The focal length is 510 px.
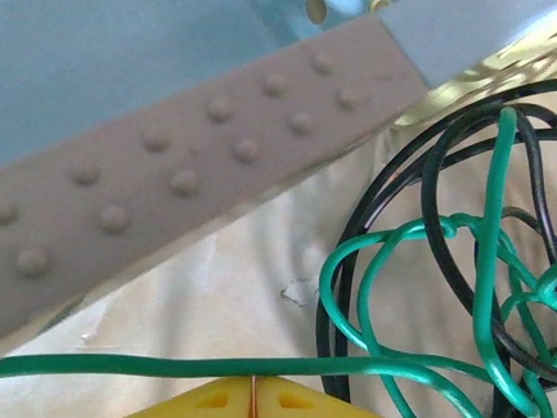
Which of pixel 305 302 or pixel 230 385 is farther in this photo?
pixel 305 302

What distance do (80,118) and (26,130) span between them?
0.044ft

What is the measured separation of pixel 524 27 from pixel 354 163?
0.091 meters

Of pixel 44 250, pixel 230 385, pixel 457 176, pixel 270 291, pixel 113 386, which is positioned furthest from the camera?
pixel 457 176

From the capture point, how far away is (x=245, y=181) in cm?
4.2

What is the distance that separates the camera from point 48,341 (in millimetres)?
107

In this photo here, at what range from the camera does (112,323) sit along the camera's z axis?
113 mm

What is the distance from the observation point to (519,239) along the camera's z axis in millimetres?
171

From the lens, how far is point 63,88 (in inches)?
5.03

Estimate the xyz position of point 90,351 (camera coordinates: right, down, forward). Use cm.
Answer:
(-4.2, 3.2, 10.9)

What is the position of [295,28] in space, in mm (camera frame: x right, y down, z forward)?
(5, -53, 151)

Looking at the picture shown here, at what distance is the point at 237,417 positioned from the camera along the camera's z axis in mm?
72

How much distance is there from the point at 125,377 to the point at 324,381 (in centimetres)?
4.8

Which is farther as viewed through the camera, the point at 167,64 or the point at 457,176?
the point at 457,176

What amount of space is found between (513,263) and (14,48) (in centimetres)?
14.8

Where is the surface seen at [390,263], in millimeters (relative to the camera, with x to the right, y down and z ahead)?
(32, 16, 148)

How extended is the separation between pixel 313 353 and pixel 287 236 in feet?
0.103

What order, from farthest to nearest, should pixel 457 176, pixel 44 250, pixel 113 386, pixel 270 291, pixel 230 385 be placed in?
pixel 457 176, pixel 270 291, pixel 113 386, pixel 230 385, pixel 44 250

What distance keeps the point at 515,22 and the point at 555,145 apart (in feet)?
0.493

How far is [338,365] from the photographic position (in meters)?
0.090

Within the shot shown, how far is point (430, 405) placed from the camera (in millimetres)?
137

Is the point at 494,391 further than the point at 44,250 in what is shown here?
Yes

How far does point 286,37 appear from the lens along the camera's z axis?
6.14 inches
